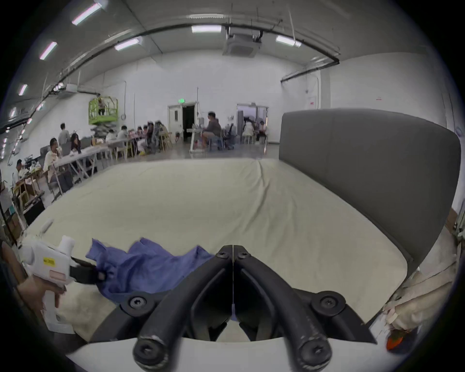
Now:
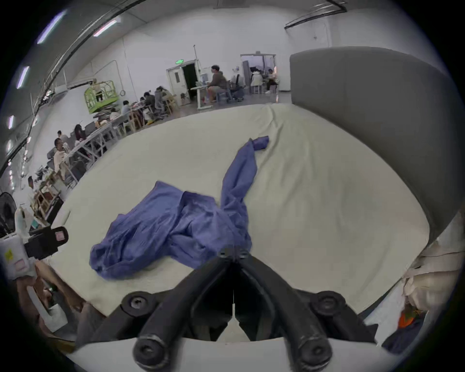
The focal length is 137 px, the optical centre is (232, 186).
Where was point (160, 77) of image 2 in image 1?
[160, 111]
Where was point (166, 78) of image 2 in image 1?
[166, 114]
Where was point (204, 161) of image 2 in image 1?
[195, 213]
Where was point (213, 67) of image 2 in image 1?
[210, 114]
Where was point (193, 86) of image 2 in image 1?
[189, 127]
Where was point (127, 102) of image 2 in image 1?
[125, 128]
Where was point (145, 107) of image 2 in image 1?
[141, 137]
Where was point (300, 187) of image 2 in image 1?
[282, 246]
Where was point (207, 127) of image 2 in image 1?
[199, 177]
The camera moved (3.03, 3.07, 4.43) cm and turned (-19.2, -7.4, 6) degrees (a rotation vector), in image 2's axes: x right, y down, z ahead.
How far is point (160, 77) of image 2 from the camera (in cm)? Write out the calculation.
Same point in image 1: (160, 111)
Lens distortion: too large to triangulate
Depth by eye ≈ 453.8 cm
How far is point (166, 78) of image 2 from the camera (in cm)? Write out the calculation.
Same point in image 1: (166, 114)
Lens distortion: too large to triangulate
Depth by eye ≈ 466.8 cm
